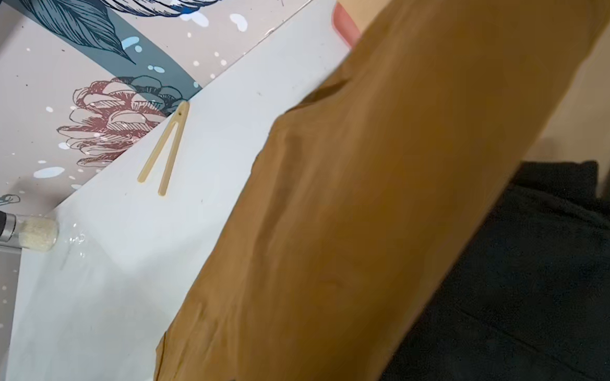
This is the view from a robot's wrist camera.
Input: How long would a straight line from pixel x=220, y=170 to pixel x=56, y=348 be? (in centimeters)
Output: approx. 42.6 cm
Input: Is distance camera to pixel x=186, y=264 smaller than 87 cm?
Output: yep
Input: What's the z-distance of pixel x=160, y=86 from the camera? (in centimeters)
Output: approx. 54.7 cm
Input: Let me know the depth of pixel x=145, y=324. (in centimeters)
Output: approx. 44.8 cm
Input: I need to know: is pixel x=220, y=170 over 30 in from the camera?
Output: nope
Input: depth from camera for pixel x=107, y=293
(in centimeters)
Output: approx. 50.7 cm
